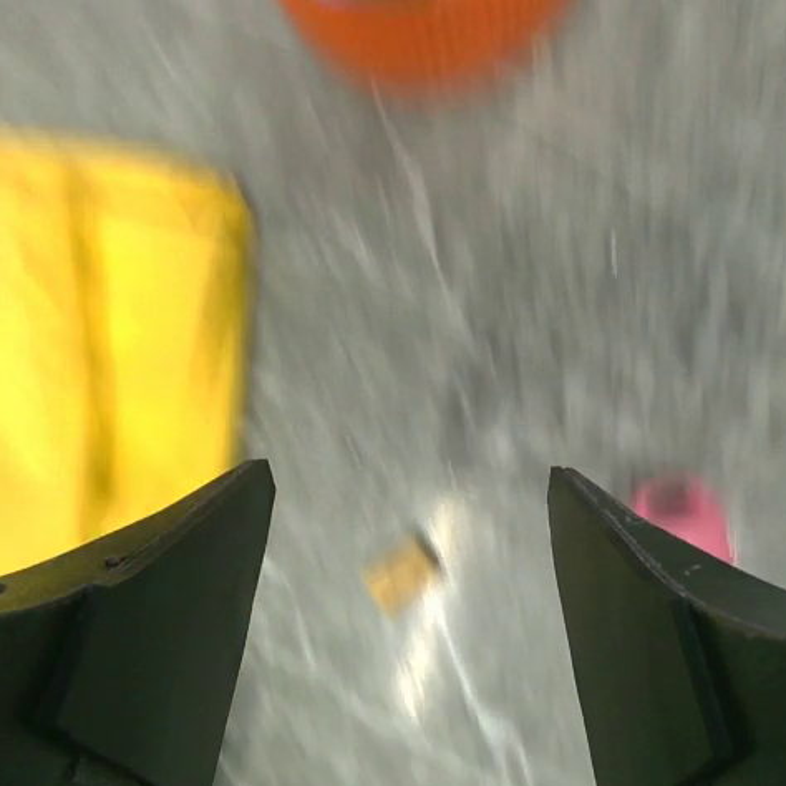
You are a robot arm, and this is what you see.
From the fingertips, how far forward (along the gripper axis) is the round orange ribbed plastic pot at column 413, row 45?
19.3 cm forward.

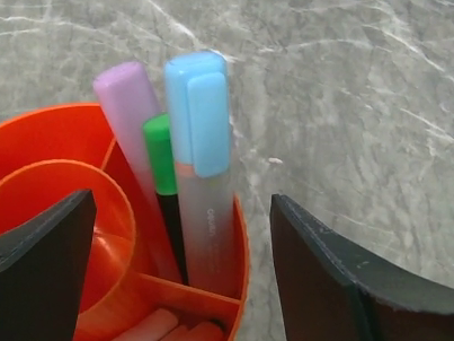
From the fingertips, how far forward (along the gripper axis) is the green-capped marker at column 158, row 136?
3.9 cm forward.

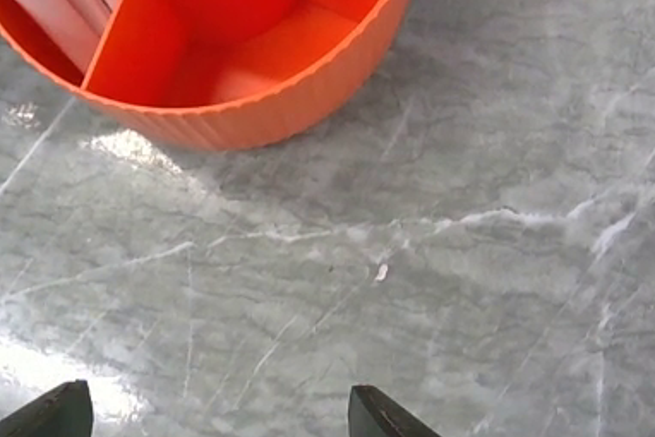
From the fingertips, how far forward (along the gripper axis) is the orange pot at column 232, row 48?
16.8 cm forward.

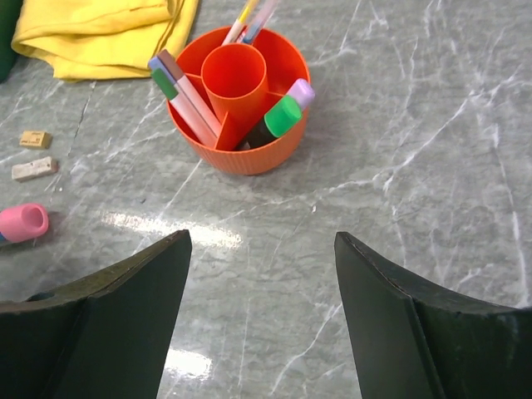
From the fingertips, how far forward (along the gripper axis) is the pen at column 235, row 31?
27.4 cm forward.

